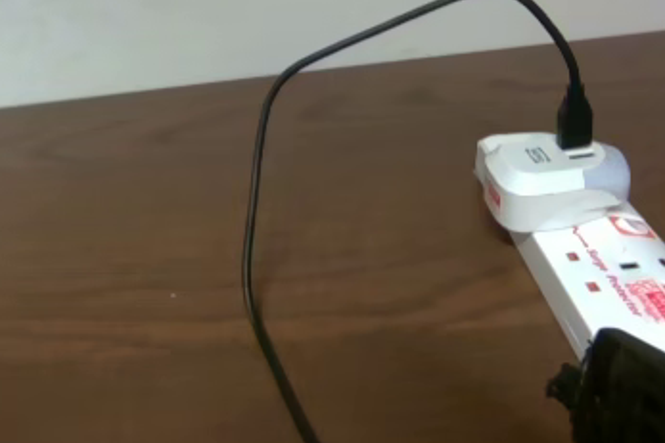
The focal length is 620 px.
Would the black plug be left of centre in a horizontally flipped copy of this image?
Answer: Yes
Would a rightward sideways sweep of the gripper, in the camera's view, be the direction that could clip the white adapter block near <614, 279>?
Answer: Yes
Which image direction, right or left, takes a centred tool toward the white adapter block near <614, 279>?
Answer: Right
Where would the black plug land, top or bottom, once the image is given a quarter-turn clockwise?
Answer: Bottom
